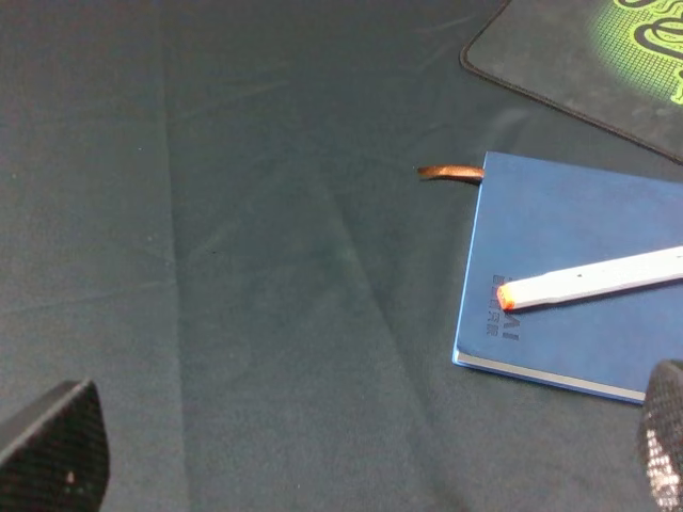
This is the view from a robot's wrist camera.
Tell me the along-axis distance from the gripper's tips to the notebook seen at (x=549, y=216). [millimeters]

281 millimeters

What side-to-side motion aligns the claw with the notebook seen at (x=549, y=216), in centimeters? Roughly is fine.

12 centimeters right

